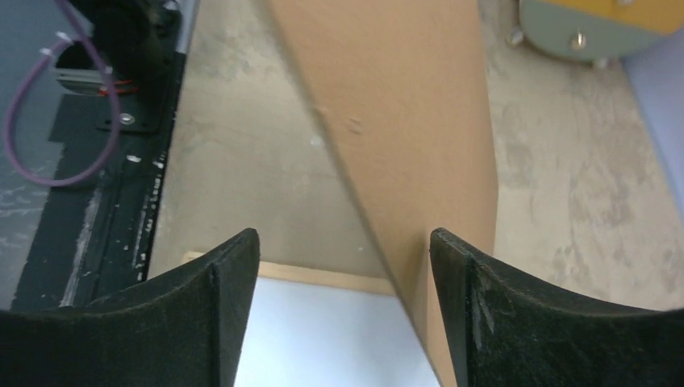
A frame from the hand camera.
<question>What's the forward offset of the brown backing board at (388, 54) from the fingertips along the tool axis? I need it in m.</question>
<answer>It's 0.034 m.</answer>
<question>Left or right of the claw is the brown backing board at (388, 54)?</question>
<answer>Hmm, right.</answer>
